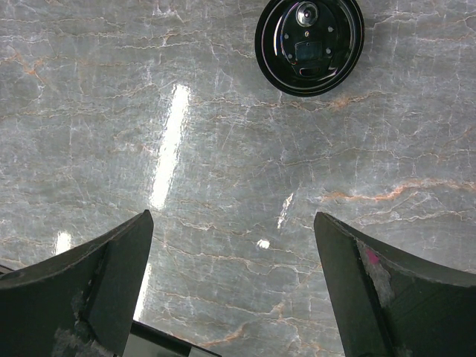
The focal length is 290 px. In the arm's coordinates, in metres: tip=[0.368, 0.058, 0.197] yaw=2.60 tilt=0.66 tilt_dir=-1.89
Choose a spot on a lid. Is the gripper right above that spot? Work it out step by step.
Lid: pixel (310, 46)
Going straight down, the gripper lands at: (262, 161)
Error right in the image ≈ 0.045 m
Error up in the image ≈ 0.111 m
Image right, in the arm's axes = (cos(yaw), sin(yaw)) = (cos(2.60), sin(2.60)) = (-0.857, 0.516)
Image up, in the arm's axes = (-sin(yaw), cos(yaw)) = (-0.516, -0.857)
Move = error right × image right + error up × image up = 0.045 × (-0.857, 0.516) + 0.111 × (-0.516, -0.857) = (-0.096, -0.072) m
New position = tip + move = (0.368, 0.058) + (-0.096, -0.072) = (0.272, -0.014) m
Length of the move = √((-0.096)² + (-0.072)²) = 0.120 m
Lined up (within 0.02 m)? 0.120 ≥ 0.02, so no
